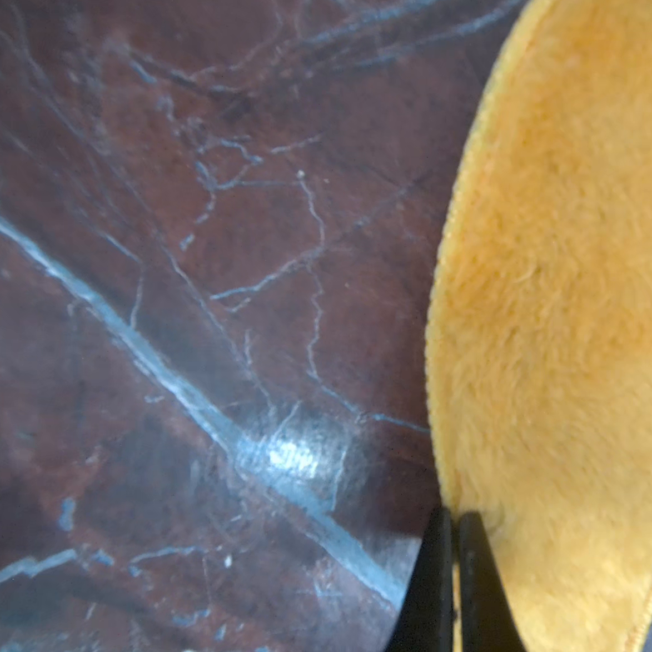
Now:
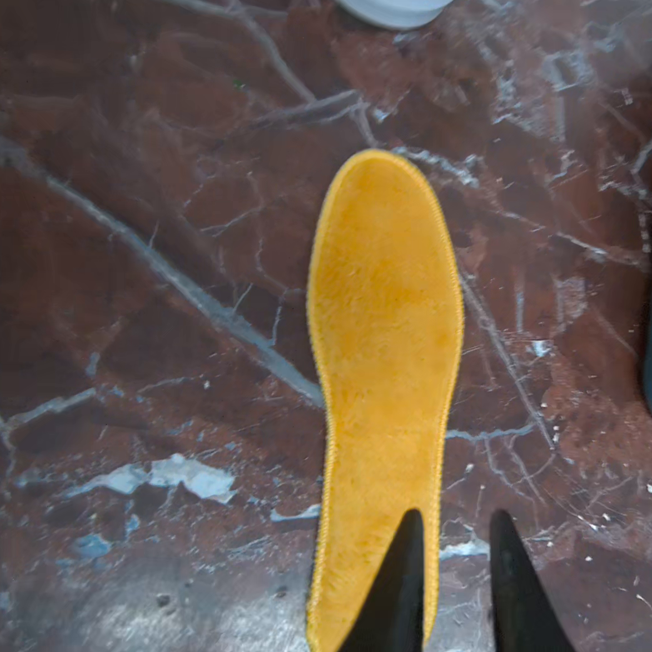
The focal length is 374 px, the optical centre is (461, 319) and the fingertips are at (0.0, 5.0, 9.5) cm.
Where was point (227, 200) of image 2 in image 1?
[257, 234]
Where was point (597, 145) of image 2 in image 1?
out of view
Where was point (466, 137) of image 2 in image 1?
out of view
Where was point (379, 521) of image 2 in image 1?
out of view
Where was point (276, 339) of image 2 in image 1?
[337, 501]
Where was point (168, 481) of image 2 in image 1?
out of view
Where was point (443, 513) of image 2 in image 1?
out of view
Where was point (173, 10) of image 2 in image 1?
out of view
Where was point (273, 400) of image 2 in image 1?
[328, 596]
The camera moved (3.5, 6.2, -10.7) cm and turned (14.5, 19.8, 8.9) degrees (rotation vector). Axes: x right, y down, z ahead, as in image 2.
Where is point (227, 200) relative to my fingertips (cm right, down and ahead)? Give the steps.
Same point in image 1: (257, 234)
Lens distortion: small
Corrected for the turn = (257, 234) rotated by (-14.5, -19.8, -8.9) degrees = (39, 374)
Disparity in x = 39 - 227 = -188 px
Pixels from centre = 39 - 461 = -422 px
Depth = (focal length * move right - pixels from centre * move ahead) / disparity = (374 * 3.5 - (-422) * (-10.7)) / (-188) = (1309 - 4515.4) / (-188) = -3206.4 / (-188) = 17.1 cm
Right of the camera ≈ -10.8 cm
Down from the camera ≈ -5.1 cm
Offset = (right, down, depth) - fingertips = (-10.8, -5.1, 17.1) - (0.0, 5.0, 9.5) = (-10.8, -10.1, 7.6) cm
Between the fingers? no
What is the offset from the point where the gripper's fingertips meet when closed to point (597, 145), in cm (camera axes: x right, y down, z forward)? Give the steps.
Same point in image 1: out of view, so can't triangulate
Depth by eye ≈ 27.0 cm
Right of the camera ≈ 9.8 cm
Down from the camera ≈ -11.8 cm
Offset = (right, down, depth) - fingertips = (9.8, -11.8, 27.0) - (0.0, 5.0, 9.5) = (9.8, -16.8, 17.5) cm
Between the fingers? no
